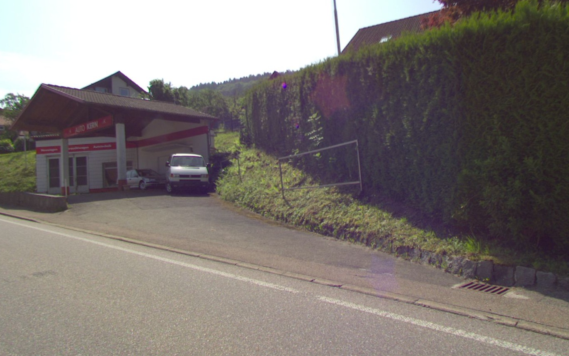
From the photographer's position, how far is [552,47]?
5.26 metres

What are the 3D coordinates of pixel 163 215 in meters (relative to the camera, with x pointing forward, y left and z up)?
(13.38, 3.80, -1.15)

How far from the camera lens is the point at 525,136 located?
5.51 meters

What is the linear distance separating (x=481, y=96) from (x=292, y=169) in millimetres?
9517

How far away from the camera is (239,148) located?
27252mm

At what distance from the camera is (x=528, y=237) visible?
5.46 meters

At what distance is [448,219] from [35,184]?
110 feet

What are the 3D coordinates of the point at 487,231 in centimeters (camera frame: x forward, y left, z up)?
(611, -305, -79)

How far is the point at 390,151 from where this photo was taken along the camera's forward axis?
817 cm

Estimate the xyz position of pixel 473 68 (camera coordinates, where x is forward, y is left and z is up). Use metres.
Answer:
(5.95, -2.79, 1.56)

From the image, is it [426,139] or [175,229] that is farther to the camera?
[175,229]

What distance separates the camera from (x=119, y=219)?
12.7 meters

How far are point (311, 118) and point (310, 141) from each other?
142cm

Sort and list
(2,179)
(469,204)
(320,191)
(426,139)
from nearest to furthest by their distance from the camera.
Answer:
(469,204), (426,139), (320,191), (2,179)

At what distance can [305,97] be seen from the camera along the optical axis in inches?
514

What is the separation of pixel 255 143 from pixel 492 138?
17770mm

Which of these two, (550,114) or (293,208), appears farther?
(293,208)

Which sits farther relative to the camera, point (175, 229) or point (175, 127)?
point (175, 127)

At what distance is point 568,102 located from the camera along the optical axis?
17.0ft

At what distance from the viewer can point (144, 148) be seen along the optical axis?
99.9 feet

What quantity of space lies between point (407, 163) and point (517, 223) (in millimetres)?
2455

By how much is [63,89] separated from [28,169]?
14.0 metres

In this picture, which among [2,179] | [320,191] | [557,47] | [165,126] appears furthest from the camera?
[2,179]
